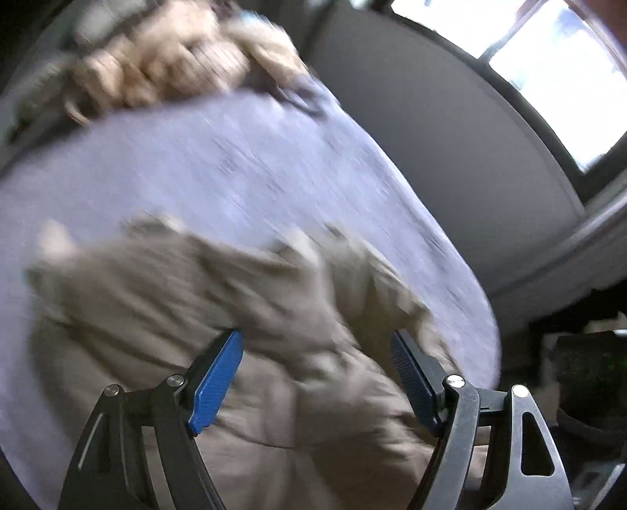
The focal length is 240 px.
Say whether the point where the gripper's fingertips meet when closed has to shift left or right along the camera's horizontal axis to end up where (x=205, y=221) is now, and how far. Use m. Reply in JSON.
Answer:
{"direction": "left", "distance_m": 0.135}

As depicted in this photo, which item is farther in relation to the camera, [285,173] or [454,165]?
[454,165]

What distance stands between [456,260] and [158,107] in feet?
2.306

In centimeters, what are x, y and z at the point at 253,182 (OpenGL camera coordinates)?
(-8.8, 12.4, -32.9)

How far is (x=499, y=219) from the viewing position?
0.653 m

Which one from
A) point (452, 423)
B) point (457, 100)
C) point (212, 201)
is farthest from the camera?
point (457, 100)

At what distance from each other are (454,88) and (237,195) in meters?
0.887

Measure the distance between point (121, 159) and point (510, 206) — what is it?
1041mm

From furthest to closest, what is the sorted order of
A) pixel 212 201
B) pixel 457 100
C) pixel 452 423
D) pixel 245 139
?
pixel 457 100
pixel 245 139
pixel 212 201
pixel 452 423

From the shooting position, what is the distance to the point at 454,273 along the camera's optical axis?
0.421 meters

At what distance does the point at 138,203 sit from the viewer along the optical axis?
0.248 metres

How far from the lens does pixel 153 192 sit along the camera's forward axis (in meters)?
0.263

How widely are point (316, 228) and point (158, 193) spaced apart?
0.224 meters

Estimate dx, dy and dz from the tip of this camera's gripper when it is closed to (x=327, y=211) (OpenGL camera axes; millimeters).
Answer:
(20, 116, -215)

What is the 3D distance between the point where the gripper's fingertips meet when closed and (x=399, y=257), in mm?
272

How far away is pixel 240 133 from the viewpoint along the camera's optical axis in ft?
1.202

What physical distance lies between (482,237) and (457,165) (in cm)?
27.7

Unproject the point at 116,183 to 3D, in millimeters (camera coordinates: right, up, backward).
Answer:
(-283, 120, -244)

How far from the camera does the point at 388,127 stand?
2.872 ft

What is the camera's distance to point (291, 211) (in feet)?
1.066

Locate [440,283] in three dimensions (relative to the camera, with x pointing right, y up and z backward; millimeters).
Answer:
(221, -27, -384)

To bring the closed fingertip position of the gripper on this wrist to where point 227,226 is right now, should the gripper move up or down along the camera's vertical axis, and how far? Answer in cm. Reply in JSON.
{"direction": "up", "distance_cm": 8.5}

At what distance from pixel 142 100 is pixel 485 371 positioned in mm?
895

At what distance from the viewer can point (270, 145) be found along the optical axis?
376mm

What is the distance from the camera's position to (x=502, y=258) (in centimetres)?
66.2

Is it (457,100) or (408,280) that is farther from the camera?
(457,100)
